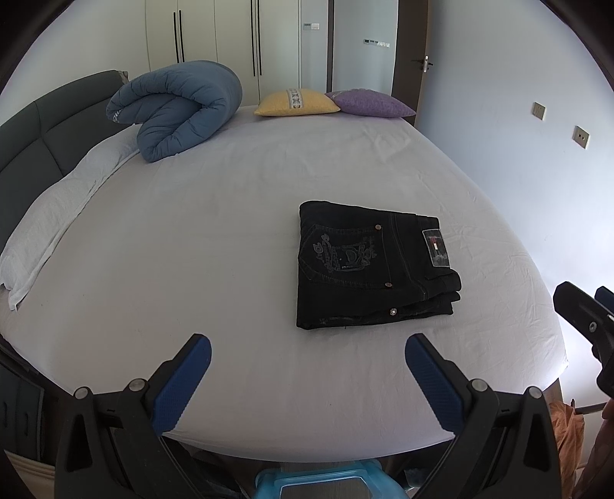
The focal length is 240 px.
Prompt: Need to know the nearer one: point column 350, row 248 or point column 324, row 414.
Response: point column 324, row 414

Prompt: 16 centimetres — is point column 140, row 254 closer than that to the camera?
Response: no

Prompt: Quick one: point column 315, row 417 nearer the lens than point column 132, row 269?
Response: yes

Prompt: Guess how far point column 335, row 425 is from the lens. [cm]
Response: around 22.0 centimetres

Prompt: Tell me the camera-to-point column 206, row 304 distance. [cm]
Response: around 33.2 centimetres

